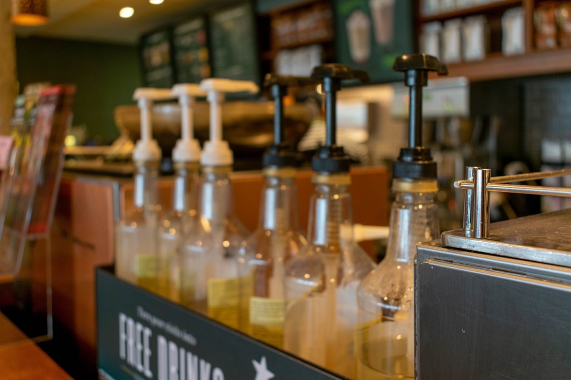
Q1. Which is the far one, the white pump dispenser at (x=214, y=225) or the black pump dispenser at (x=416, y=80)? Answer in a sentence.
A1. Out of the white pump dispenser at (x=214, y=225) and the black pump dispenser at (x=416, y=80), the one further from the camera is the white pump dispenser.

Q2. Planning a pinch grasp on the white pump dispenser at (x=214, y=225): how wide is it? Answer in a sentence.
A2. A gripper closing on the white pump dispenser at (x=214, y=225) needs an opening of about 6.9 centimetres.

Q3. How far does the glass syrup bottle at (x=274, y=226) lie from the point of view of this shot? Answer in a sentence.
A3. The camera sees the glass syrup bottle at (x=274, y=226) at a depth of 98.1 centimetres.

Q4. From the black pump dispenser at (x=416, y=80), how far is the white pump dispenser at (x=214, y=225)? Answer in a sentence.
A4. The segment joining the black pump dispenser at (x=416, y=80) and the white pump dispenser at (x=214, y=225) has a length of 31.5 centimetres.

